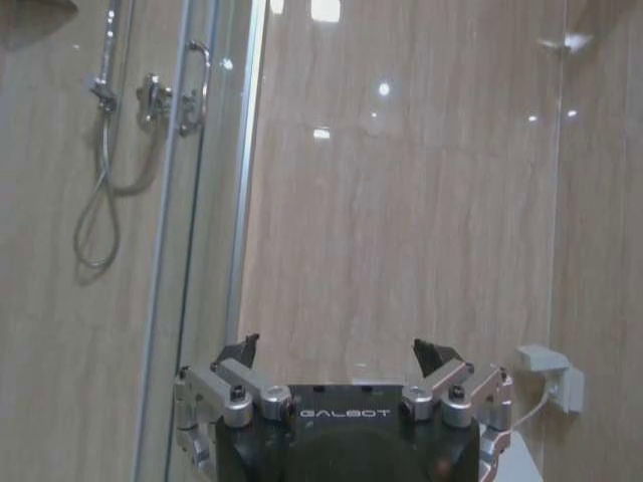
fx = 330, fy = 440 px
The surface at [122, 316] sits 1.02 meters from the camera.
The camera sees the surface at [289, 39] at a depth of 1.08 meters.
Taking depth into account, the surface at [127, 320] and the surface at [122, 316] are 0.02 meters apart.
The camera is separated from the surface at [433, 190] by 1.08 meters.
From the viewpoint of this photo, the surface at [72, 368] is 1.01 meters away.
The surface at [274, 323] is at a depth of 1.00 meters.
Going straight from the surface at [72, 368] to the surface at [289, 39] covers 1.04 meters.
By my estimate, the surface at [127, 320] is 1.02 meters from the camera.
